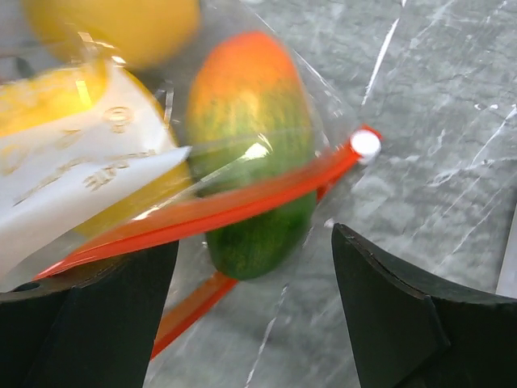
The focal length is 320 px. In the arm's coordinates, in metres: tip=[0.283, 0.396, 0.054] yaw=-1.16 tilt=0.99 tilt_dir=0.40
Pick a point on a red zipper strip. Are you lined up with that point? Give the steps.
Red zipper strip: pixel (227, 202)
Where the gripper would land if lowered straight down: (253, 231)
Offset right in the picture ≈ -0.008 m
Offset up in the picture ≈ 0.011 m
Picture right, in the arm's axes = (cos(yaw), sin(yaw)) = (cos(-1.16), sin(-1.16)) = (0.399, -0.917)
Picture up, in the arm's axes = (-sin(yaw), cos(yaw)) = (0.917, 0.399)
Move = offset right × picture right + offset up × picture up = -0.008 × (0.399, -0.917) + 0.011 × (0.917, 0.399) = (0.007, 0.012) m
Goal = tip + move = (0.283, 0.396) + (0.007, 0.012) = (0.290, 0.408) m
Distance to move = √(0.007² + 0.012²) = 0.014 m
Lined up (within 0.02 m)? 0.014 < 0.02, so yes
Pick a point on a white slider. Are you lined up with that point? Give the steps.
White slider: pixel (366, 144)
Where the gripper would land if lowered straight down: (253, 231)
Offset right in the picture ≈ 0.066 m
Offset up in the picture ≈ 0.051 m
Picture right, in the arm's axes = (cos(yaw), sin(yaw)) = (cos(-1.16), sin(-1.16)) = (0.399, -0.917)
Picture up, in the arm's axes = (-sin(yaw), cos(yaw)) = (0.917, 0.399)
Move = offset right × picture right + offset up × picture up = 0.066 × (0.399, -0.917) + 0.051 × (0.917, 0.399) = (0.073, -0.040) m
Goal = tip + move = (0.283, 0.396) + (0.073, -0.040) = (0.356, 0.356) m
Distance to move = √(0.073² + (-0.040)²) = 0.083 m
Lined up (within 0.02 m)? 0.083 ≥ 0.02, so no
